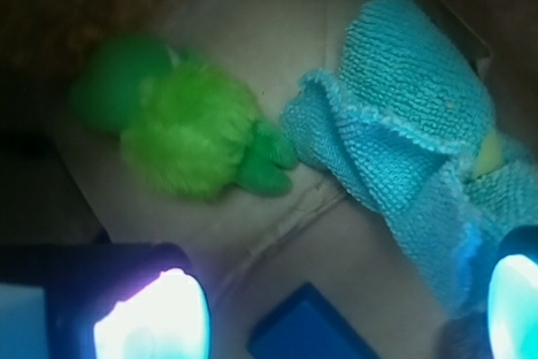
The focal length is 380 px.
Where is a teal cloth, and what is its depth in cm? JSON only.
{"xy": [397, 124], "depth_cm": 9.0}
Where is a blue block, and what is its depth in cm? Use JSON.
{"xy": [305, 345], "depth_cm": 13.5}
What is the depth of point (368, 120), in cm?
9.2
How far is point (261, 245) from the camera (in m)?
0.142
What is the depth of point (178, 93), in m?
0.120
